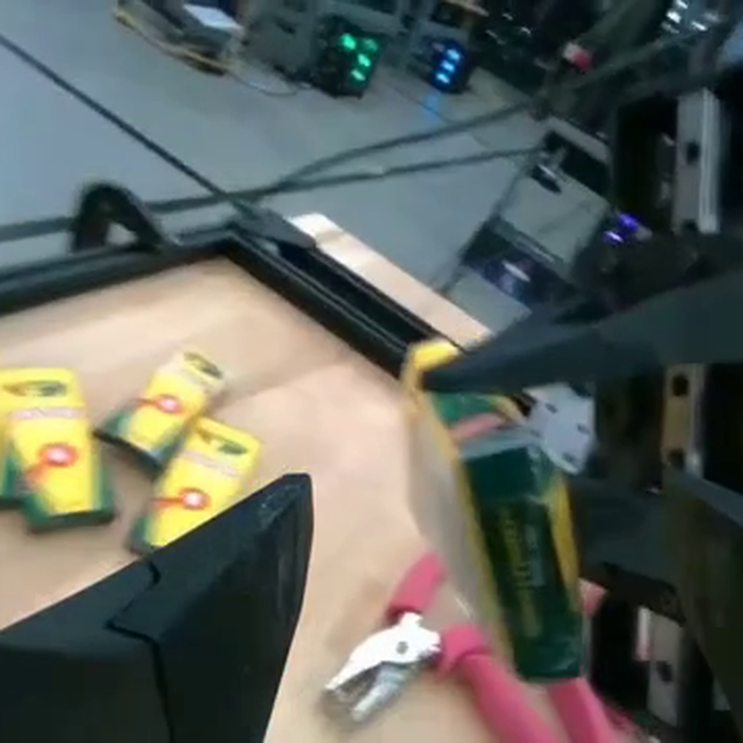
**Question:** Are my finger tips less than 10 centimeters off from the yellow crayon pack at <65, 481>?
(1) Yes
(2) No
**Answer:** (2) No

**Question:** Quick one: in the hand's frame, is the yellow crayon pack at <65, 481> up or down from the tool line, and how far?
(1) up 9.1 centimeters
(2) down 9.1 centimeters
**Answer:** (2) down 9.1 centimeters

